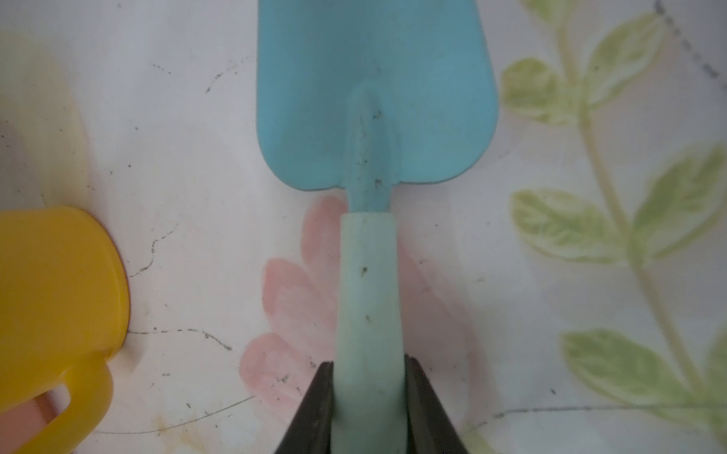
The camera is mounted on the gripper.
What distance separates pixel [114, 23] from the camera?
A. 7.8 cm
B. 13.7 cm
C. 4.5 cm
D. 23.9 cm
B
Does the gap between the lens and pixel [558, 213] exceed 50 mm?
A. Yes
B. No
A
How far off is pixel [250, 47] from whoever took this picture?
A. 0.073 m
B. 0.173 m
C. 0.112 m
C
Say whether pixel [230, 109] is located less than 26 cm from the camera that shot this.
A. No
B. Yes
B
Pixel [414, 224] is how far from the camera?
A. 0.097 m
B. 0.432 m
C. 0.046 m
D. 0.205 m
A
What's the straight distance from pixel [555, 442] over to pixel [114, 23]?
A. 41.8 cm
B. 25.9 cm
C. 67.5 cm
B
